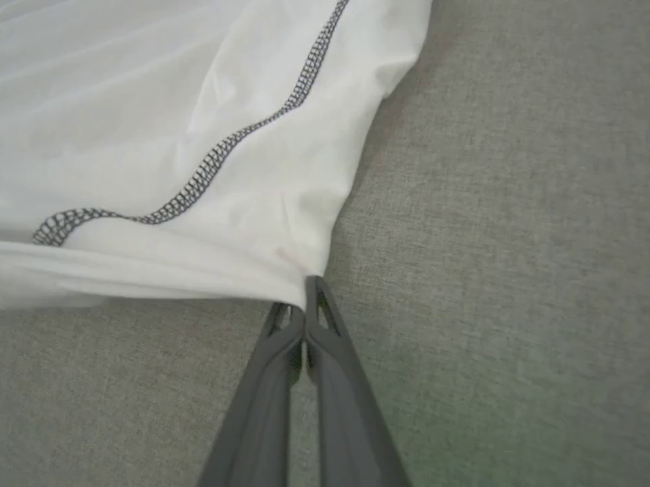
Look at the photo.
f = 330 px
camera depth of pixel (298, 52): 176 mm
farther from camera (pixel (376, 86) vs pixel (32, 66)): Pixel (32, 66)
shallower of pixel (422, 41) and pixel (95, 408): Pixel (95, 408)
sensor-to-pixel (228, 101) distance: 172 mm
